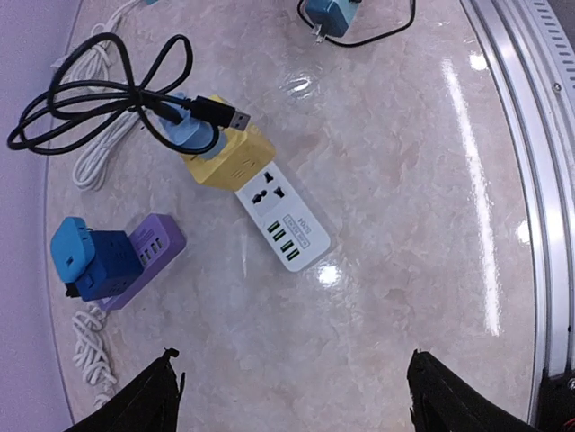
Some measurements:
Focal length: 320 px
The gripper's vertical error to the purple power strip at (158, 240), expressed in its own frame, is 8 cm down.
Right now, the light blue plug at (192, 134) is 17 cm from the gripper tips.
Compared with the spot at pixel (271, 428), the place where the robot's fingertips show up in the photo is higher.
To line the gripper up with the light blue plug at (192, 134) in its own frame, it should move 7 cm left and 5 cm up.
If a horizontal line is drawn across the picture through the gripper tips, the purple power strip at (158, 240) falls above it.
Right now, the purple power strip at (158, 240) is 28 cm from the gripper tips.
